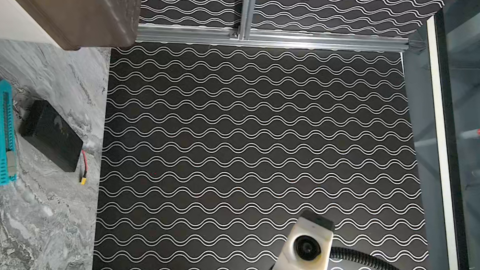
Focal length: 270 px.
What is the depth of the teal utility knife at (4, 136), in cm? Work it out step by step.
True size ≈ 14.3 cm
Edge pixels: (4, 80), (4, 184)
Apparent size = 184 - 80 = 104 px
Depth = focal length · true size / apparent size = 270 · 14.3 / 104 = 37.1 cm
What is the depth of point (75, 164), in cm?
55.3
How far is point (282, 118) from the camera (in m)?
0.829
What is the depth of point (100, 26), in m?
0.299
